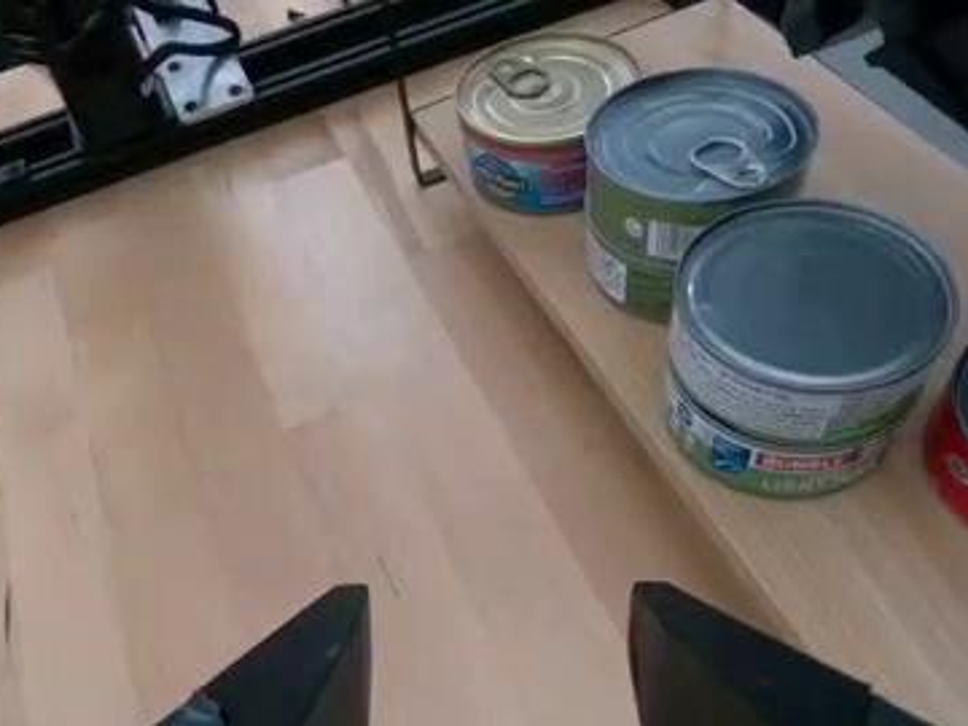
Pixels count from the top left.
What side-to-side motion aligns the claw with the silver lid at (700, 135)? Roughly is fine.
0.10 m right

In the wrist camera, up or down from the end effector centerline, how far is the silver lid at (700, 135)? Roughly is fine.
0.06 m up

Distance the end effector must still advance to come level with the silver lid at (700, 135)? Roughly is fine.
0.26 m

